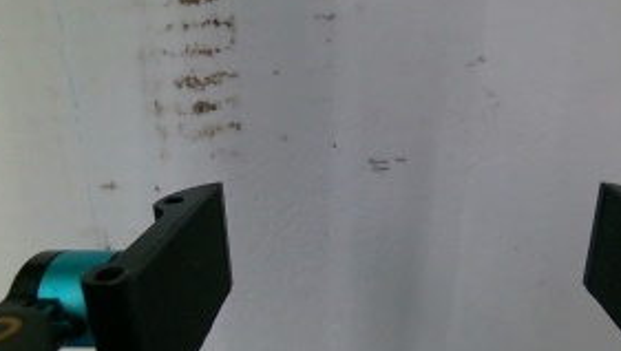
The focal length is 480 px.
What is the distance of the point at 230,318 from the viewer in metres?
0.235

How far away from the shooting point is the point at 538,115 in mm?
191

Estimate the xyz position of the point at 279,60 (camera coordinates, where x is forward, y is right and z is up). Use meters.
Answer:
(0.208, -0.012, 0.048)

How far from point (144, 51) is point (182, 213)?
5.73 inches

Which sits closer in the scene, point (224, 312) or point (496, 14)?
point (496, 14)

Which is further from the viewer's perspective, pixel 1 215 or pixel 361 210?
pixel 1 215

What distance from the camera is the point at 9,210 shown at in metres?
0.246

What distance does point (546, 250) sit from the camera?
7.86 inches

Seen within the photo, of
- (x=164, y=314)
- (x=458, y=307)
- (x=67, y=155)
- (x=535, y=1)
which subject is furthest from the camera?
(x=67, y=155)

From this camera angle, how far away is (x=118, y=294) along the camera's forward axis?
0.072 meters

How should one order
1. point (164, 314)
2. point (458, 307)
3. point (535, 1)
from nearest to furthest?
point (164, 314) < point (535, 1) < point (458, 307)

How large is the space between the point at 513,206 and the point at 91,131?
19.1cm

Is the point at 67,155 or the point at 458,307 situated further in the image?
the point at 67,155

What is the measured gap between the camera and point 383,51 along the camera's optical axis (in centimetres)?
19.9

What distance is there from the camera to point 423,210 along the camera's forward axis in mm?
207

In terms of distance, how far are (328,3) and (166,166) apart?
3.99 inches

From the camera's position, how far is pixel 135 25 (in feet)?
0.712

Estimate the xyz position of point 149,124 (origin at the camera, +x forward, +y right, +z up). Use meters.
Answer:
(0.224, -0.071, 0.022)

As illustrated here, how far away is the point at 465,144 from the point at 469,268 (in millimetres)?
56

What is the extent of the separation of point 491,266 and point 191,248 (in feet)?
0.510

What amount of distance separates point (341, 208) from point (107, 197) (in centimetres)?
11.0

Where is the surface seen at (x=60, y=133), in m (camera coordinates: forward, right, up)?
(0.233, -0.112, 0.019)

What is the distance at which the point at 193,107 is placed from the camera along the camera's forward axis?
21.9cm
